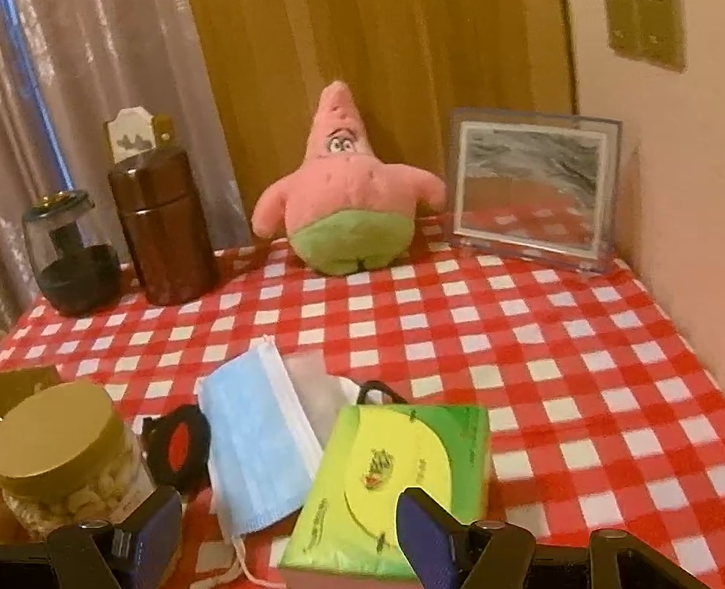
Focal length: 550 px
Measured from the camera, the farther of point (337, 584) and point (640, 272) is point (640, 272).
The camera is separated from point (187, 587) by 12.7 inches.
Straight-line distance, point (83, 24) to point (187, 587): 64.3 inches.
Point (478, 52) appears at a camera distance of 27.4 inches.
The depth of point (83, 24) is 54.6 inches.
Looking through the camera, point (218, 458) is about 16.0 inches away.
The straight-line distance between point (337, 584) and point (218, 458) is 7.4 inches.
